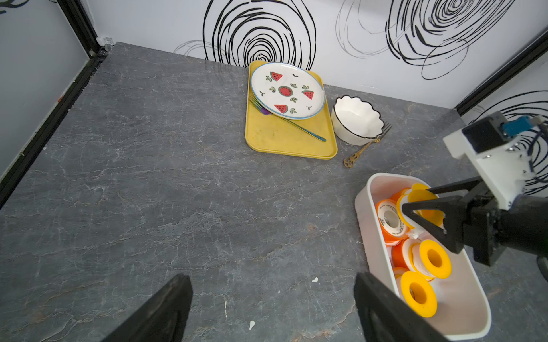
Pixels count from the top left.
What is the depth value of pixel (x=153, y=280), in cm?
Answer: Looks like 27.3 centimetres.
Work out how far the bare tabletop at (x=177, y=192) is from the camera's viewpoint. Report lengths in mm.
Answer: I'd say 340 millimetres.
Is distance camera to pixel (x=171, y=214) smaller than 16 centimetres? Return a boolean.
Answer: False
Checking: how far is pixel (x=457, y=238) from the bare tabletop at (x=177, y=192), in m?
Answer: I'd say 0.408 metres.
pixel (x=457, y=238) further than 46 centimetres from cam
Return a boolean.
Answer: False
